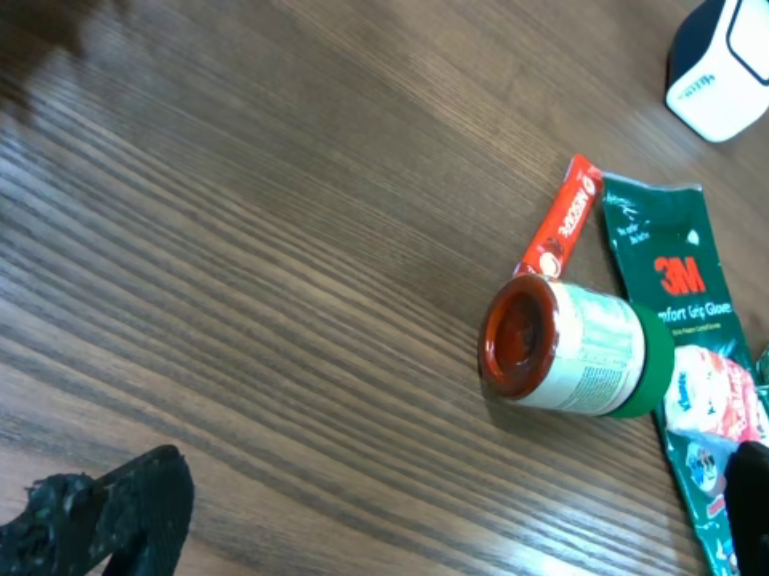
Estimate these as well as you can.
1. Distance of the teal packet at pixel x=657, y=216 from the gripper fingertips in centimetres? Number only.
35.1
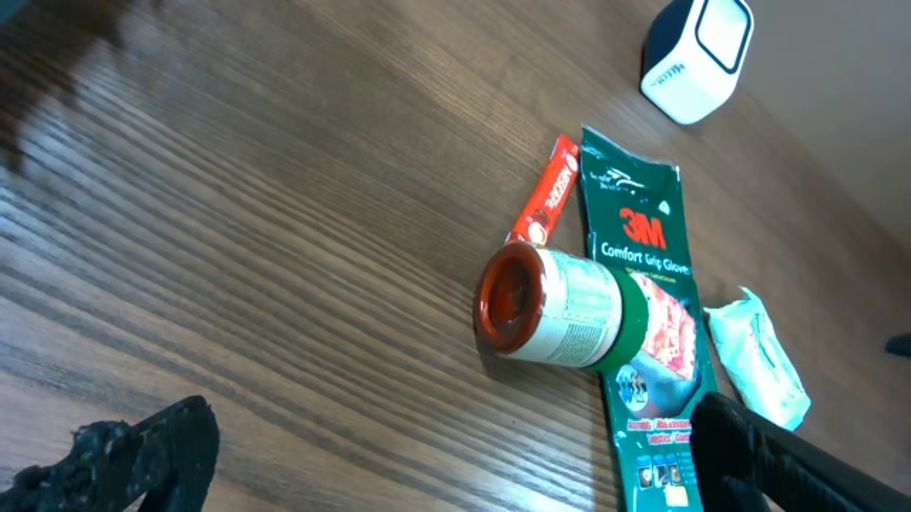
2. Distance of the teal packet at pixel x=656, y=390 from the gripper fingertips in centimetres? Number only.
28.8
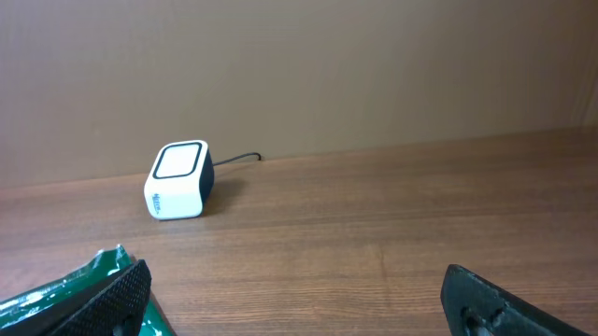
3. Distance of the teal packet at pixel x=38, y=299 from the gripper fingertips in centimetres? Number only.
38.9
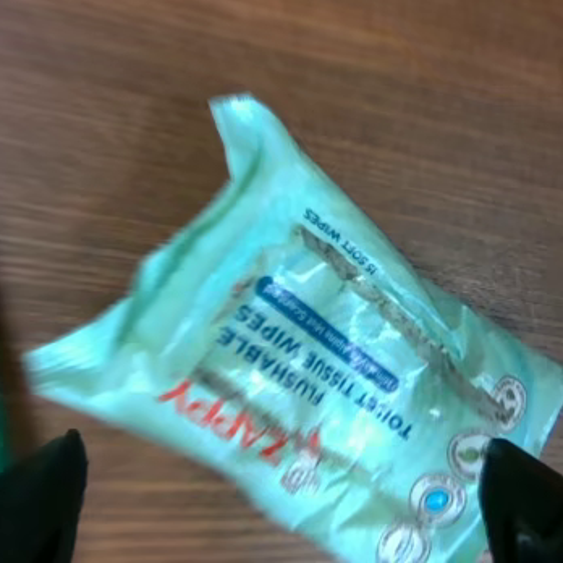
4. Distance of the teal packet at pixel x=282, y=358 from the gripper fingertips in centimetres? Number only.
2.7
